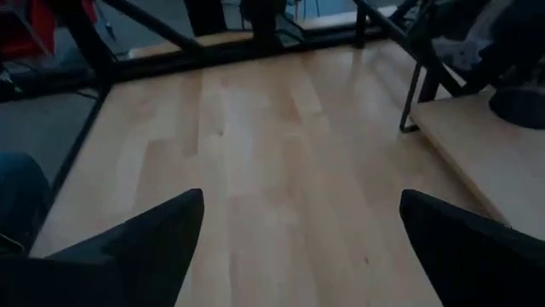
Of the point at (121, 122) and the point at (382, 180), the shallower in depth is the point at (382, 180).
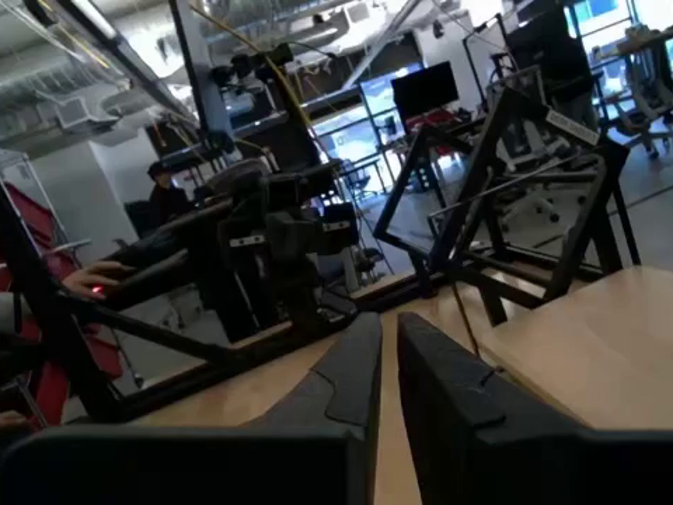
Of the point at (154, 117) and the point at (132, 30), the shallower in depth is the point at (132, 30).
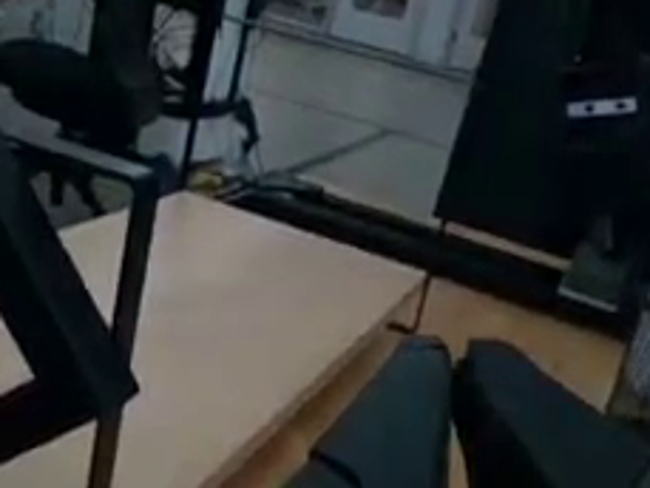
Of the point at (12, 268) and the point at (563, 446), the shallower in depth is the point at (563, 446).
